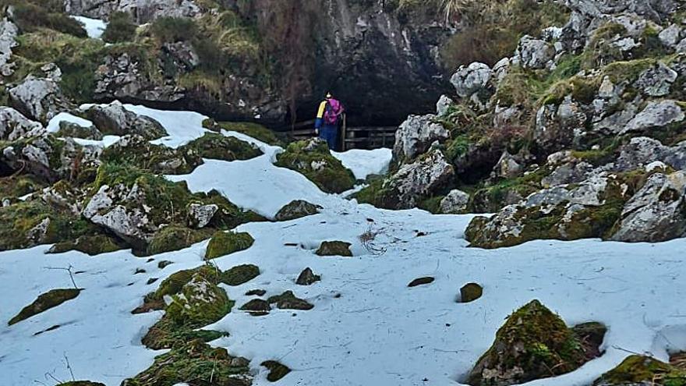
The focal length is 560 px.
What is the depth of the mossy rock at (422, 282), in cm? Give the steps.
Edge pixels: (407, 284), (435, 278)
True span ≈ 27.0 cm
Span in the image = √((435 − 407)² + (284 − 278)²) = 29 px
Distance = focal length × true span ÷ span in the image = 560 × 27.0 ÷ 29 = 521.4 cm
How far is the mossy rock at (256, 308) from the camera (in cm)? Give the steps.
Edge pixels: (239, 308), (270, 308)
True span ≈ 30.2 cm
Span in the image = 270 − 239 = 31 px
Distance = focal length × true span ÷ span in the image = 560 × 30.2 ÷ 31 = 545.5 cm
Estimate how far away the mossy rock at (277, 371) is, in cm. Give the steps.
Edge pixels: (266, 379), (290, 368)
True span ≈ 19.7 cm
Span in the image = √((290 − 266)² + (379 − 368)²) = 26 px
Distance = focal length × true span ÷ span in the image = 560 × 19.7 ÷ 26 = 424.3 cm
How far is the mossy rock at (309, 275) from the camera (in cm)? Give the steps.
Edge pixels: (295, 279), (321, 279)
True span ≈ 26.6 cm
Span in the image = 321 − 295 = 26 px
Distance = focal length × true span ÷ span in the image = 560 × 26.6 ÷ 26 = 572.9 cm
